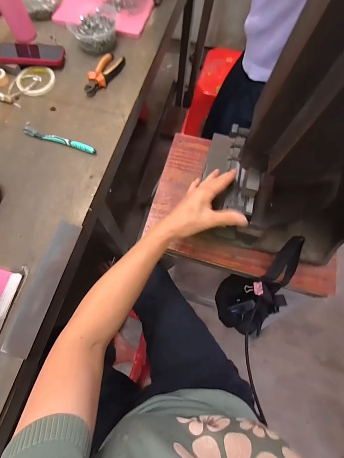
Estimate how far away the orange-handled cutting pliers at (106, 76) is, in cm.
58.0
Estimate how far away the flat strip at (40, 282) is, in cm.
42.0
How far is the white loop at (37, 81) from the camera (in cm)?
58.7
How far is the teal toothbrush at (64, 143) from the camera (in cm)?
52.2
